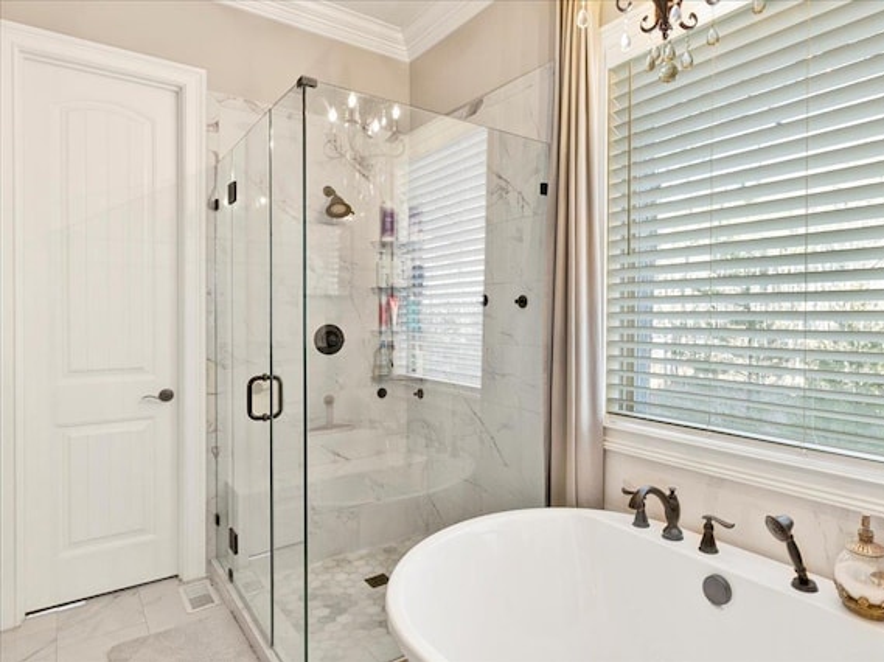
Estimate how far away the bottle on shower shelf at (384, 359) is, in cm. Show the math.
Opposite edges: (384, 340), (382, 378)
Real span ≈ 14.8 cm
Span in pixels = √((384 - 382)² + (378 - 340)²) = 38 px
Focal length ≈ 550 px
Distance from the camera = focal length × real span / span in pixels = 550 × 14.8 / 38 = 214.2 cm
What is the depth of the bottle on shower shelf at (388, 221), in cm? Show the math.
Opposite edges: (388, 207), (388, 240)
Real span ≈ 12.7 cm
Span in pixels = 240 - 207 = 33 px
Distance from the camera = focal length × real span / span in pixels = 550 × 12.7 / 33 = 211.7 cm
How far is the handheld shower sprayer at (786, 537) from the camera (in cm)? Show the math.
Opposite edges: (776, 515), (809, 592)
Real span ≈ 21.7 cm
Span in pixels = √((809 - 776)² + (592 - 515)²) = 84 px
Distance from the camera = focal length × real span / span in pixels = 550 × 21.7 / 84 = 142.1 cm
